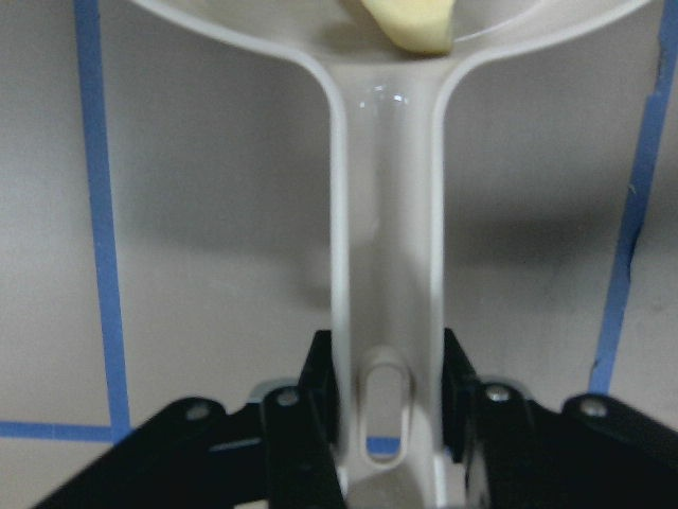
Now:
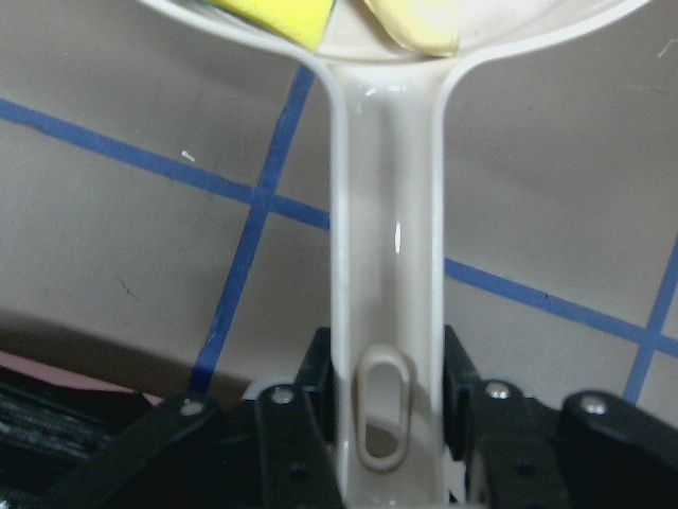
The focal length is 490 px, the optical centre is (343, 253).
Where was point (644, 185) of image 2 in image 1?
out of view
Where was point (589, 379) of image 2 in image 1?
out of view
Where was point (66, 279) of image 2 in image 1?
out of view
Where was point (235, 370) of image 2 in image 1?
out of view
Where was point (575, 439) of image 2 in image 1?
on the gripper
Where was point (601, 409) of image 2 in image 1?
on the gripper
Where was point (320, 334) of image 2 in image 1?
on the gripper
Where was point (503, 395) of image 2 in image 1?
on the gripper
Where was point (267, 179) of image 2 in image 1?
hidden
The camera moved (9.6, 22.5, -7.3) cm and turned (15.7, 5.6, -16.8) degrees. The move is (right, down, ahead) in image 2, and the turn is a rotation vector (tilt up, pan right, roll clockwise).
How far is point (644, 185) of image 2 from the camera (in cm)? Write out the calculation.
Match in image 1: out of view, so can't triangulate
Estimated depth: about 30.0 cm
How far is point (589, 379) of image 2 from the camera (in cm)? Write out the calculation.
Match in image 1: out of view, so can't triangulate
Estimated depth: about 28.6 cm
